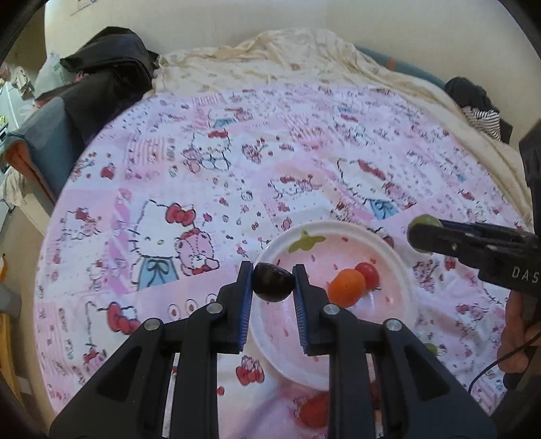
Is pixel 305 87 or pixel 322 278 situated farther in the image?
pixel 305 87

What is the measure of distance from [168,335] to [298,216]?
0.724 ft

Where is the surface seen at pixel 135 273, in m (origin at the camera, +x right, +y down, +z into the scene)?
(-0.152, 0.064, 0.189)

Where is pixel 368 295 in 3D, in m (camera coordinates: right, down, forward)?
(0.117, 0.096, 0.220)

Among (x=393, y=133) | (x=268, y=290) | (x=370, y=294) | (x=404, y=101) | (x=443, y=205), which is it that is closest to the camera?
(x=268, y=290)

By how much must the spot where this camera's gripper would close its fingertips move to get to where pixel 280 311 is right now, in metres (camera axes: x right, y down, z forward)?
(0.009, 0.065, 0.072)

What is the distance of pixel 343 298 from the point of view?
191mm

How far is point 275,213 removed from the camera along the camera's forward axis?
26.6cm

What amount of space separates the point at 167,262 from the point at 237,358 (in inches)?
4.87

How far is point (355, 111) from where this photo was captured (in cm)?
51.2

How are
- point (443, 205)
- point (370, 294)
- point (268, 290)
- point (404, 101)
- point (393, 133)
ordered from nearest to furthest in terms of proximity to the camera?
point (268, 290) < point (370, 294) < point (443, 205) < point (393, 133) < point (404, 101)

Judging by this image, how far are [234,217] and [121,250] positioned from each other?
0.502 ft

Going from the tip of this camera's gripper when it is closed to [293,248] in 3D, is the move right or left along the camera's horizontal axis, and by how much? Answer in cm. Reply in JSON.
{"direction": "right", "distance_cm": 2.6}

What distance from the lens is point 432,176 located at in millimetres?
345

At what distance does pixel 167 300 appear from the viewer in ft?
0.601

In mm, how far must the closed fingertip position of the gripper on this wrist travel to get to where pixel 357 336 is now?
78

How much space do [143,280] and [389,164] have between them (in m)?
0.442

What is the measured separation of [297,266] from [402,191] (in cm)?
29.5

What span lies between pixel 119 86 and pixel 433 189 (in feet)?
3.571

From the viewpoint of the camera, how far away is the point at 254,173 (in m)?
0.328

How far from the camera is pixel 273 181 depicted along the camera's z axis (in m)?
0.318

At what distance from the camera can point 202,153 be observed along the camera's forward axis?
343 mm

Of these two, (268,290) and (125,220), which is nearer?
(268,290)

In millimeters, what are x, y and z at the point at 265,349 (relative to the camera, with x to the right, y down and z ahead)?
(-6, 119, 159)

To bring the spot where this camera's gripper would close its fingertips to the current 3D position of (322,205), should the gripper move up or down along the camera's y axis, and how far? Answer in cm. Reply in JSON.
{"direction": "up", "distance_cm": 5.1}

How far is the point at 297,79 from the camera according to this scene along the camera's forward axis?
2.426 ft

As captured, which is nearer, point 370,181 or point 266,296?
point 266,296
